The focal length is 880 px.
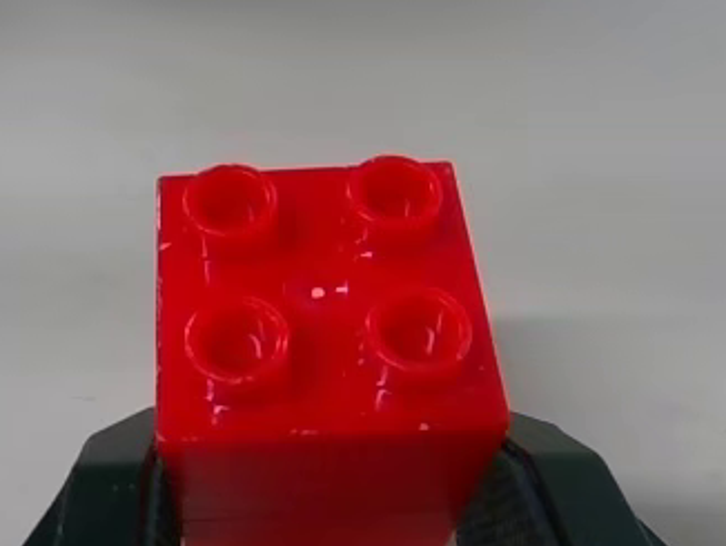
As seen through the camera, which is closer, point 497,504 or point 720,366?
point 497,504

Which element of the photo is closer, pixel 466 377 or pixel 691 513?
pixel 466 377

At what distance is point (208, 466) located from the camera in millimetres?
77

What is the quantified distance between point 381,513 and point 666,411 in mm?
51

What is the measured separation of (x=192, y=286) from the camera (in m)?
0.083

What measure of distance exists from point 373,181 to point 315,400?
0.080 feet

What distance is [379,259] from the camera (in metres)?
0.086

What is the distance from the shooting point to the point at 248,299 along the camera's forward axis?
7.8 centimetres

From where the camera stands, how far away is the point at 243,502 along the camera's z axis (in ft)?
0.271

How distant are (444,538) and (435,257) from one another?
3.0 cm

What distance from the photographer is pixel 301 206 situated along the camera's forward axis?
0.292ft

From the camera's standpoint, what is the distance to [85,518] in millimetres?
66

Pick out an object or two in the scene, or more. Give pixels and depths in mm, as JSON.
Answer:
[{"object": "red cube", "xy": [328, 355], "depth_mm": 79}]

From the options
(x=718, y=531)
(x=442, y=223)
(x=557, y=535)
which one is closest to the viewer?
(x=557, y=535)

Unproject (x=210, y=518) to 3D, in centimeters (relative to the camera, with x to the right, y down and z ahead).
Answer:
(-1.5, 2.4, 8.4)

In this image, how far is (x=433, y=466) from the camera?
0.080m

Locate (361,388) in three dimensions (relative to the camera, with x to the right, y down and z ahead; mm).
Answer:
(0, 10, 78)
